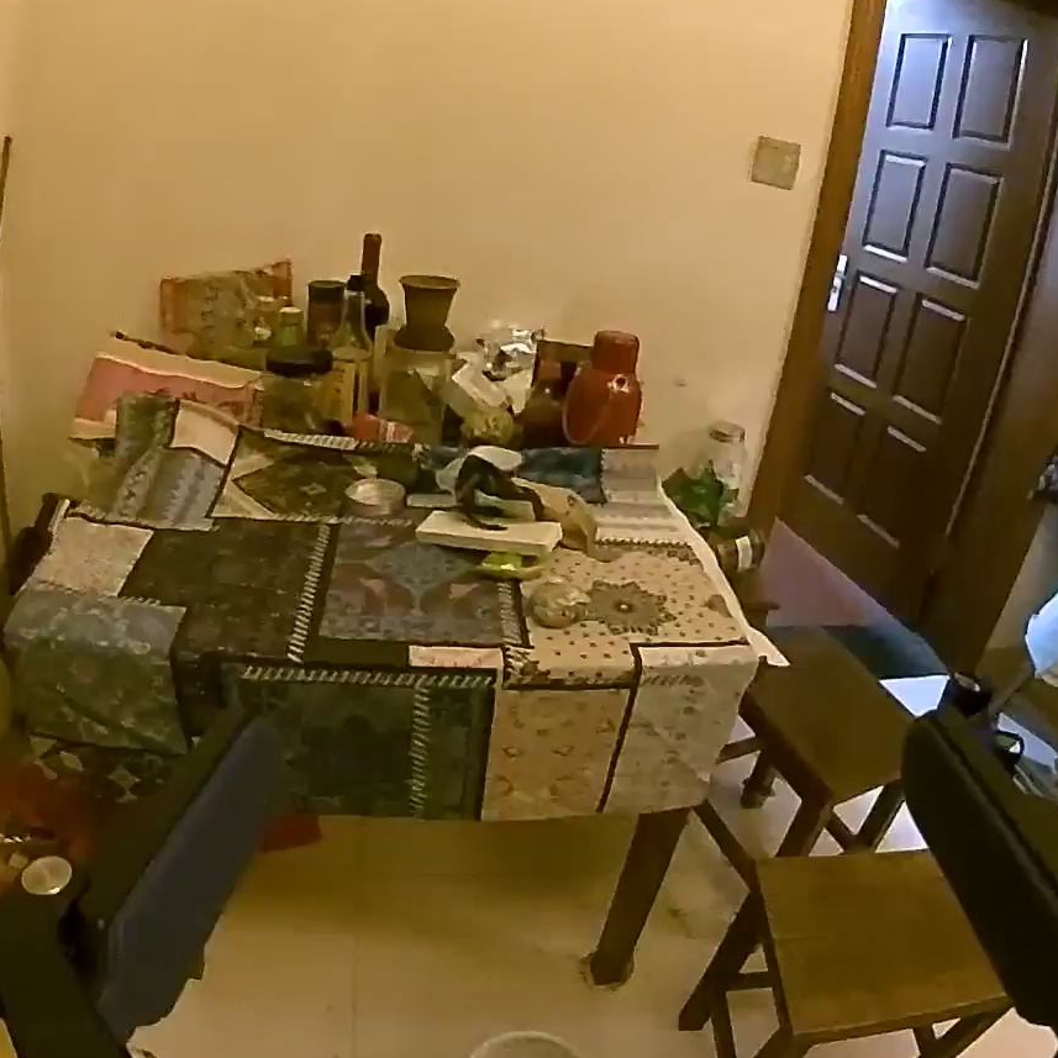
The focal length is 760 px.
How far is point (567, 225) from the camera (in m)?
1.198
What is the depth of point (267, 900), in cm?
103.3
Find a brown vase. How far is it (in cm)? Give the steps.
Position in the image: (600, 412)
Edge pixels: (602, 331), (602, 446)
Apparent size = 446 − 331 = 115 px
Physical size ≈ 15.3 cm
Distance = focal length × physical size / apparent size = 760 × 15.3 / 115 = 101.1 cm
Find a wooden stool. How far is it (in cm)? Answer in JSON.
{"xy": [874, 947], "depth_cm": 70.4}
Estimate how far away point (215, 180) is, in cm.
103.6
